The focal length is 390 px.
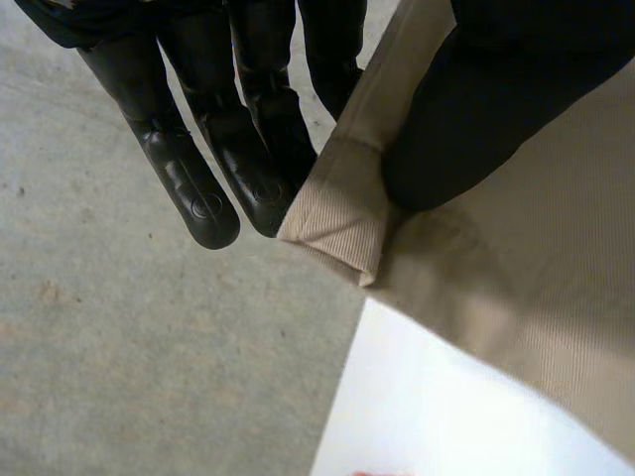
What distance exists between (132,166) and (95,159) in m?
0.048

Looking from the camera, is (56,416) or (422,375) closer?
(422,375)

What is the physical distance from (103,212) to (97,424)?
282mm

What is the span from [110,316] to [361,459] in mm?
366

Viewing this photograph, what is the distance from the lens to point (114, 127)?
0.530m

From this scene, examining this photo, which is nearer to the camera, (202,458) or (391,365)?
(391,365)

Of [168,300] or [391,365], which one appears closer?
[391,365]

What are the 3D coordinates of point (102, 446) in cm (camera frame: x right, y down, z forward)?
(-28.5, 27.2, 51.0)

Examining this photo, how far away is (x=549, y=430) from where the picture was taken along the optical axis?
0.647 feet

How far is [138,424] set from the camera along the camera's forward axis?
51.9 cm

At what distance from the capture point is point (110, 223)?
52.4 centimetres

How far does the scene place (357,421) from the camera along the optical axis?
17.62 inches

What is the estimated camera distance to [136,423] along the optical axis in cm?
51.8

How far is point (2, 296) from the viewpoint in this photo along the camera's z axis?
1.630 feet

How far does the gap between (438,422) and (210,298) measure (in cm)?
35.1

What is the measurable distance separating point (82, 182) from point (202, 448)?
397 millimetres

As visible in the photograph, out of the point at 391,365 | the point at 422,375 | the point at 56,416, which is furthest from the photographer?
the point at 56,416

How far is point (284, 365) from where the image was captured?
0.556 m

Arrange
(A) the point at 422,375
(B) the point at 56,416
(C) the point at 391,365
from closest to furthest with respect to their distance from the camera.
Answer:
1. (A) the point at 422,375
2. (C) the point at 391,365
3. (B) the point at 56,416

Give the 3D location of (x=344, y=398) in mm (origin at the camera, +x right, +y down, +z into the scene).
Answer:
(35, 210, 519)

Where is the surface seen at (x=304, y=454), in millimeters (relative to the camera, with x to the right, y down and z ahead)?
(-21, 307, 556)

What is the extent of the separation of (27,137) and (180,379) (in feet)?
1.252

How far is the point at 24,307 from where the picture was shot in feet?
1.643
